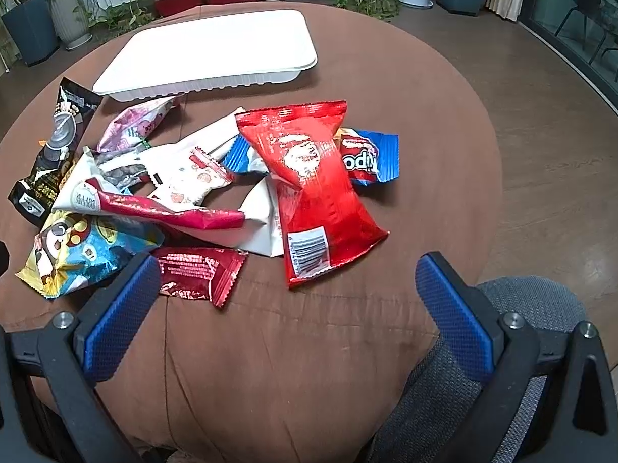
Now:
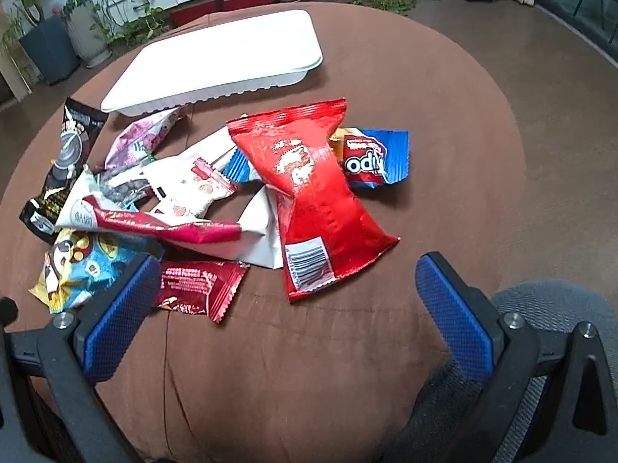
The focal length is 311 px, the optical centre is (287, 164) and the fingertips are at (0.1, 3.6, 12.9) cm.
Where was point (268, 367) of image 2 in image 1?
[270, 352]
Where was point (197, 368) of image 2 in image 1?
[199, 354]
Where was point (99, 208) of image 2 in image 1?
[103, 191]
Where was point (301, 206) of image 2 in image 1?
[307, 198]
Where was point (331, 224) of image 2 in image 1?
[333, 216]
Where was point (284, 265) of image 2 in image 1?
[285, 253]
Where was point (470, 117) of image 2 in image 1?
[455, 126]
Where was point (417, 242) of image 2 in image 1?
[406, 237]
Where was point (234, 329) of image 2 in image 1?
[235, 314]
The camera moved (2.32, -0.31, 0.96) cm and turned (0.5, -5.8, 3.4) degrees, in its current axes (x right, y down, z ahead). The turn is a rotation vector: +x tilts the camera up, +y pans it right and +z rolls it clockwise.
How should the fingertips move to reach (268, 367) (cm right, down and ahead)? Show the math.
In image 1: (270, 352)
Lens distortion: noticeable, but triangulation still works here
Without the rotation = (270, 352) rotated by (-0.5, 5.8, -3.4) degrees = (313, 356)
Shift in x = 313 − 268 = 45 px
Pixels from centre = 313 − 287 = 26 px
Depth = (focal length × move right − pixels from centre × move ahead) ÷ shift = (311 × 2.32 − 26 × 0.96) ÷ 45 = (721.52 − 24.96) ÷ 45 = 696.56 ÷ 45 = 15.5 cm
Right of the camera ≈ -1.1 cm
Down from the camera ≈ 12.0 cm
Offset = (right, down, depth) − fingertips = (-1.1, 12.0, 15.5) − (0.1, 3.6, 12.9) = (-1.2, 8.4, 2.6) cm
Between the fingers? no
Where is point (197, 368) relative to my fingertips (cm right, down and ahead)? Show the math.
In image 1: (199, 354)
Lens distortion: too large to triangulate
Depth ≈ 15.2 cm
Right of the camera ≈ -5.4 cm
Down from the camera ≈ 12.3 cm
Offset = (right, down, depth) − fingertips = (-5.4, 12.3, 15.2) − (0.1, 3.6, 12.9) = (-5.5, 8.7, 2.3) cm
Between the fingers? no
